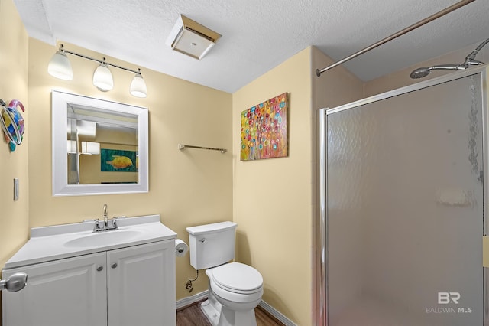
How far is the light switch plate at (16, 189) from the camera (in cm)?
109.1
